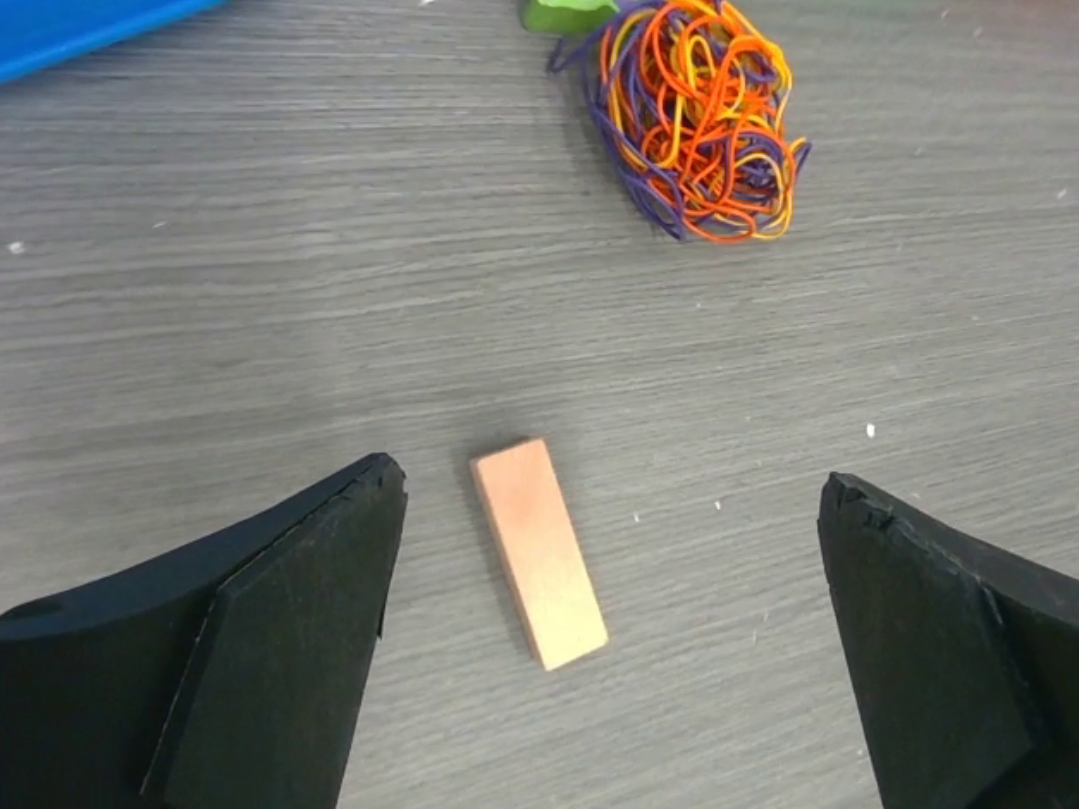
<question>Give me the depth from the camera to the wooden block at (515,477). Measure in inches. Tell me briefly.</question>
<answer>Roughly 9.7 in from the viewpoint.</answer>
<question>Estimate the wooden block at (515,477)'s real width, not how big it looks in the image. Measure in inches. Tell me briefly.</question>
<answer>The wooden block at (515,477): about 1.0 in.</answer>
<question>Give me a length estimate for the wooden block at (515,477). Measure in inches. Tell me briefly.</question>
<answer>It comes to about 2.9 in.</answer>
